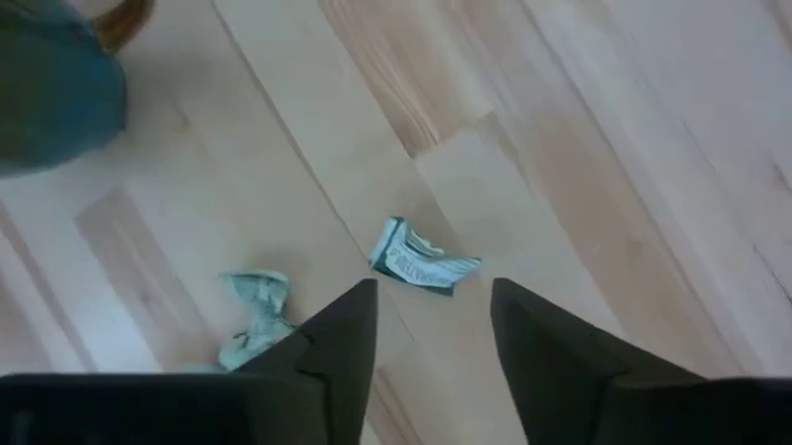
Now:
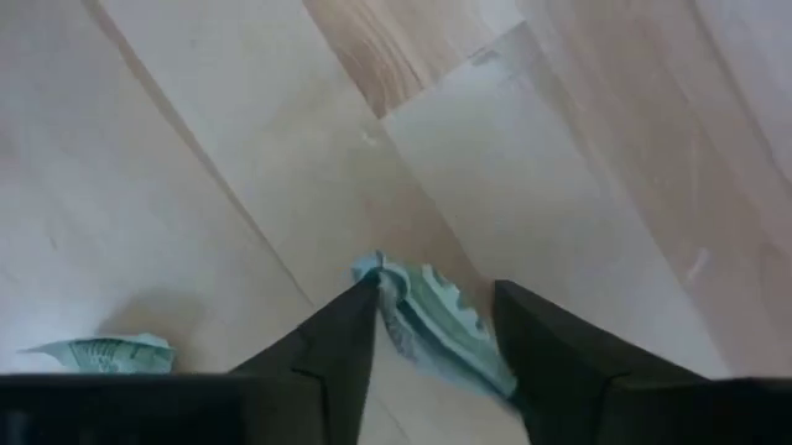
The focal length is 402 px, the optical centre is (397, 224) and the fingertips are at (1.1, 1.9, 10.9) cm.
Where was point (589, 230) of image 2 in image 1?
[529, 229]
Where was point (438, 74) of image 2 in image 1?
[445, 138]
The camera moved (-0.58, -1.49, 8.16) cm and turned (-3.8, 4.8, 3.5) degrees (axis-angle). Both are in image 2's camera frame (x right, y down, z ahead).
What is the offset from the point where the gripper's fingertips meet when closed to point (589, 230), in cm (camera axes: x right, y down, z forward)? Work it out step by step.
Same point in image 1: (529, 229)
Lens distortion: small
Without the rotation = (529, 229) rotated by (3.8, -4.8, -3.5) degrees = (492, 196)
Parallax in x = 492 − 589 = -97 px
Pixels from centre = 492 − 397 = 95 px
Depth = (focal length × move right − pixels from centre × move ahead) / parallax = (402 × (-0.58) − 95 × 8.16) / (-97) = (-233.16 − 775.2) / (-97) = -1008.36 / (-97) = 10.4 cm
Right of the camera = (x − centre x) × depth / focal length = (589 − 397) × 10.4 / 402 = 5.0 cm
Down from the camera = (y − centre y) × depth / focal length = (230 − 224) × 10.4 / 402 = 0.2 cm
From the fingertips = (right, down, depth) − fingertips = (5.0, 0.2, 10.4) − (1.1, 1.9, 10.9) = (3.9, -1.7, -0.5) cm
Between the fingers? maybe
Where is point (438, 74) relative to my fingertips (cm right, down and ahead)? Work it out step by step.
Same point in image 1: (445, 138)
Lens distortion: small
Without the rotation = (445, 138) rotated by (3.8, -4.8, -3.5) degrees = (405, 108)
Parallax in y = 108 − 74 = 34 px
Pixels from centre = 108 − 224 = -116 px
Depth = (focal length × move down − pixels from centre × move ahead) / parallax = (402 × (-1.49) − (-116) × 8.16) / 34 = (-598.98 − (-946.56)) / 34 = 347.58 / 34 = 10.2 cm
Right of the camera = (x − centre x) × depth / focal length = (438 − 397) × 10.2 / 402 = 1.0 cm
Down from the camera = (y − centre y) × depth / focal length = (74 − 224) × 10.2 / 402 = -3.8 cm
From the fingertips = (right, down, depth) − fingertips = (1.0, -3.8, 10.2) − (1.1, 1.9, 10.9) = (-0.1, -5.7, -0.7) cm
Between the fingers? no
